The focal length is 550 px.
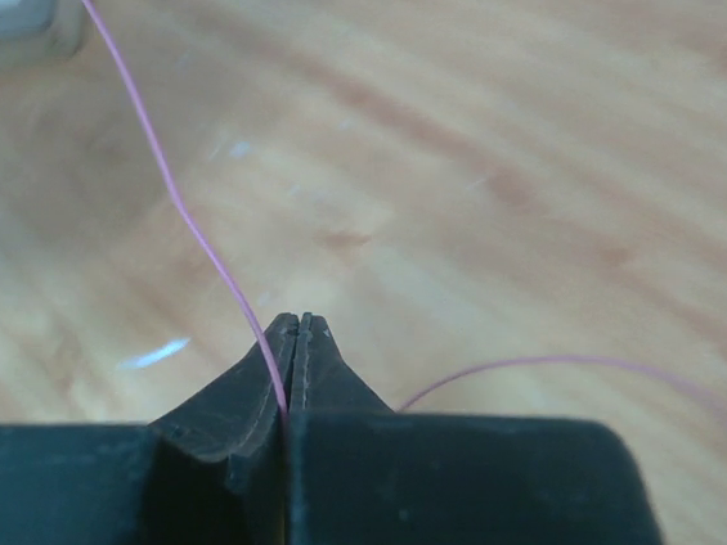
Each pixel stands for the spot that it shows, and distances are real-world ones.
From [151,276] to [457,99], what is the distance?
16.7cm

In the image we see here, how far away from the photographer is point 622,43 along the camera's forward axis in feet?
0.844

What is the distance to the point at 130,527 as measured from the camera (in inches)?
1.32

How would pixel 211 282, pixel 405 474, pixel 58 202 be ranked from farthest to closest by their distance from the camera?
pixel 58 202 → pixel 211 282 → pixel 405 474

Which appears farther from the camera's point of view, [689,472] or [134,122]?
[134,122]

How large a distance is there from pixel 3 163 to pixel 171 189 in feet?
0.360

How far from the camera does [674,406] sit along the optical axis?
210 mm

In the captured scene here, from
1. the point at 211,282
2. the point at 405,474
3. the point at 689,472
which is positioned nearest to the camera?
the point at 405,474

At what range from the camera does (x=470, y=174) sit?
249mm

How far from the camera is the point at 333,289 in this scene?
0.793 ft

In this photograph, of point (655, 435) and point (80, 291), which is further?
point (80, 291)

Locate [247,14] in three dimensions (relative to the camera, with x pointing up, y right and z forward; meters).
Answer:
(0.142, -0.064, 0.295)

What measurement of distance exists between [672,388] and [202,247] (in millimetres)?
202

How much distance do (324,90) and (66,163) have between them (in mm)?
145

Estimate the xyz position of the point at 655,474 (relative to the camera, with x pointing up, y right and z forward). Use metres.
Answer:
(-0.072, 0.103, 0.205)

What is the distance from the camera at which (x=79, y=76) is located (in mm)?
301

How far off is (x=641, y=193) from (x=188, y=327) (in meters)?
0.202

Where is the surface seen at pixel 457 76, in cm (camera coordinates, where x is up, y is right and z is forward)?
(9.3, 4.4, 26.4)

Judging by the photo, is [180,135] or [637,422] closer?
[637,422]

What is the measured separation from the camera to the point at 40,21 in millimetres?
285

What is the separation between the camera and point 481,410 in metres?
0.219

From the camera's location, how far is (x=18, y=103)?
0.991 feet

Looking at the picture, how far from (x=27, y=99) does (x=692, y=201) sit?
1.123ft
